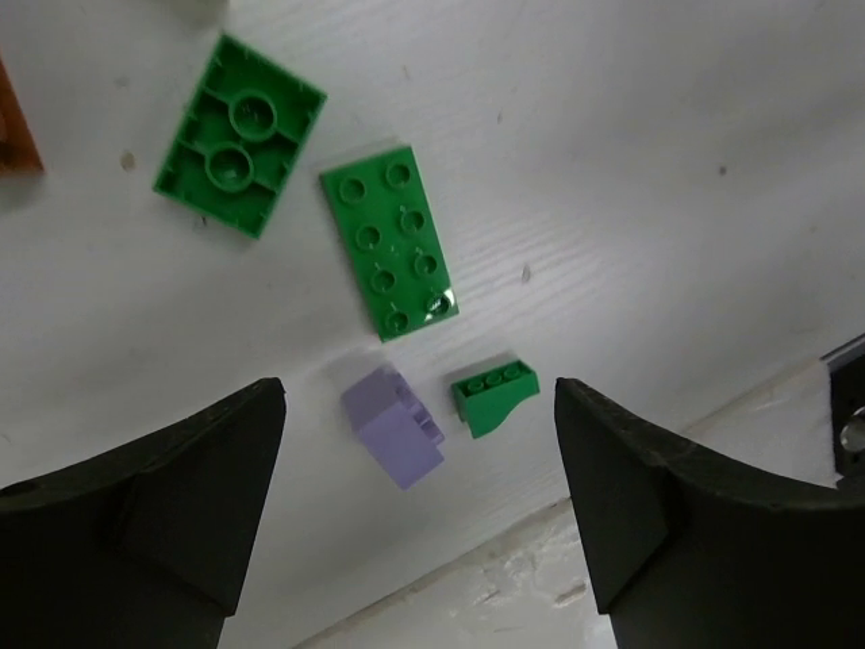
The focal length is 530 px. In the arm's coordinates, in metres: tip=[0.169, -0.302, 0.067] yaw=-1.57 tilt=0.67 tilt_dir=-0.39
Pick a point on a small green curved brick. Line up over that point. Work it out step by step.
Small green curved brick: at (496, 398)
Spot straight below the gripper: (383, 342)
Offset right in the picture ≈ 0.044 m
Offset up in the picture ≈ -0.027 m
Picture right, in the arm's axes = (cos(yaw), sin(yaw)) = (cos(-1.57), sin(-1.57)) = (0.001, -1.000)
Picture up, in the arm's axes = (-sin(yaw), cos(yaw)) = (1.000, 0.001)
Move = offset right · picture right + offset up · picture up = 0.044 · (0.001, -1.000) + (-0.027) · (1.000, 0.001) = (-0.027, -0.044) m
New position = tip + move = (0.169, -0.302) + (-0.027, -0.044) = (0.142, -0.346) m
Distance to move = √((-0.027)² + (-0.044)²) = 0.052 m
Lined up already (within 0.02 m)? 0.052 ≥ 0.02, so no
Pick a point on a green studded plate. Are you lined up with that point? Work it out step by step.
Green studded plate: at (389, 239)
Spot straight below the gripper: (383, 342)
Offset right in the picture ≈ 0.004 m
Offset up in the picture ≈ 0.037 m
Picture right, in the arm's axes = (cos(yaw), sin(yaw)) = (cos(-1.57), sin(-1.57)) = (0.001, -1.000)
Picture up, in the arm's axes = (-sin(yaw), cos(yaw)) = (1.000, 0.001)
Move = offset right · picture right + offset up · picture up = 0.004 · (0.001, -1.000) + 0.037 · (1.000, 0.001) = (0.037, -0.004) m
New position = tip + move = (0.169, -0.302) + (0.037, -0.004) = (0.206, -0.306) m
Distance to move = √(0.037² + (-0.004)²) = 0.037 m
Lined up (within 0.02 m)? 0.037 ≥ 0.02, so no
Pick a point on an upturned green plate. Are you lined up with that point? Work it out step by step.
Upturned green plate: at (241, 133)
Spot straight below the gripper: (383, 342)
Offset right in the picture ≈ -0.041 m
Offset up in the picture ≈ 0.070 m
Picture right, in the arm's axes = (cos(yaw), sin(yaw)) = (cos(-1.57), sin(-1.57)) = (0.001, -1.000)
Picture up, in the arm's axes = (-sin(yaw), cos(yaw)) = (1.000, 0.001)
Move = offset right · picture right + offset up · picture up = -0.041 · (0.001, -1.000) + 0.070 · (1.000, 0.001) = (0.070, 0.041) m
New position = tip + move = (0.169, -0.302) + (0.070, 0.041) = (0.239, -0.261) m
Distance to move = √(0.070² + 0.041²) = 0.081 m
Lined up (within 0.02 m)? 0.081 ≥ 0.02, so no
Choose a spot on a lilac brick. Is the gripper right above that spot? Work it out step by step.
Lilac brick: at (393, 426)
Spot straight below the gripper: (383, 342)
Offset right in the picture ≈ -0.001 m
Offset up in the picture ≈ -0.025 m
Picture right, in the arm's axes = (cos(yaw), sin(yaw)) = (cos(-1.57), sin(-1.57)) = (0.001, -1.000)
Picture up, in the arm's axes = (-sin(yaw), cos(yaw)) = (1.000, 0.001)
Move = offset right · picture right + offset up · picture up = -0.001 · (0.001, -1.000) + (-0.025) · (1.000, 0.001) = (-0.025, 0.001) m
New position = tip + move = (0.169, -0.302) + (-0.025, 0.001) = (0.144, -0.301) m
Distance to move = √((-0.025)² + 0.001²) = 0.025 m
Lined up (within 0.02 m)? 0.025 ≥ 0.02, so no
